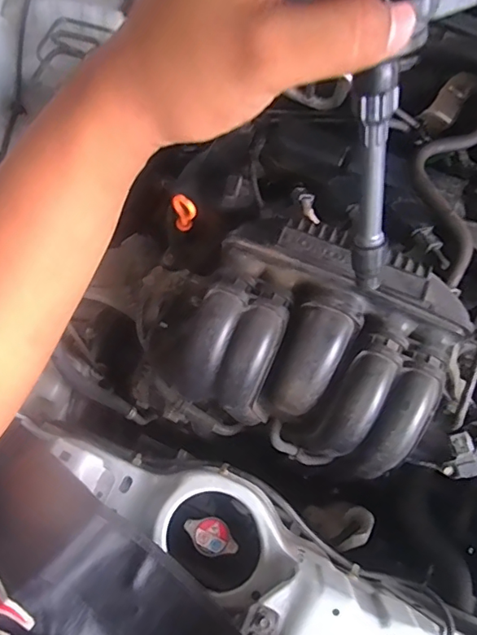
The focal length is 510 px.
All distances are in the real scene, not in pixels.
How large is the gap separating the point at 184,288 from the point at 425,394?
307mm

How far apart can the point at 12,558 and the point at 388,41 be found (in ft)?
1.69

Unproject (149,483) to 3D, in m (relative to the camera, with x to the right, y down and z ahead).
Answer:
(-0.104, 0.193, 0.571)

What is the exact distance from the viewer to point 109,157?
22.1 cm

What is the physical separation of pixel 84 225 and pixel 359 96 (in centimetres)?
13.8

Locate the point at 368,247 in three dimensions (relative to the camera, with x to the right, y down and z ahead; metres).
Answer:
(0.073, -0.039, 0.301)

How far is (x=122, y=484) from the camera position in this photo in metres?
0.57

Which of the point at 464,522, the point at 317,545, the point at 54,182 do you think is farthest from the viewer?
the point at 464,522

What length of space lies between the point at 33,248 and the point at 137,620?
1.390 ft

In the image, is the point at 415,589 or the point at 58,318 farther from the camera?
the point at 415,589

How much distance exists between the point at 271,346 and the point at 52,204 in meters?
0.35

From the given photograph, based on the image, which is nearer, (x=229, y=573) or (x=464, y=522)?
(x=229, y=573)

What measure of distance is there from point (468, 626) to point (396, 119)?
70.7 centimetres

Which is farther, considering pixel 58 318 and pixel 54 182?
pixel 58 318

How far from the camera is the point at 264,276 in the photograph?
574mm

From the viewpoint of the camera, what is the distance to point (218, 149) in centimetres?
69.1

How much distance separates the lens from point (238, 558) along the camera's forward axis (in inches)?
24.93

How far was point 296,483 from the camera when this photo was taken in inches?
45.78

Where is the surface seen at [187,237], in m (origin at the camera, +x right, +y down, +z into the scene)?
(-0.065, -0.098, 0.642)

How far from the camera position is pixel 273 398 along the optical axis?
22.37 inches

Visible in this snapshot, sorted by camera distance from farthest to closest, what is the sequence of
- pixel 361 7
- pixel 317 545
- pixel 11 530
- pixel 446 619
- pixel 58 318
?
pixel 317 545 > pixel 446 619 > pixel 11 530 > pixel 58 318 > pixel 361 7

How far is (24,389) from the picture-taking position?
282mm

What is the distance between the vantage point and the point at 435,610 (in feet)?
1.81
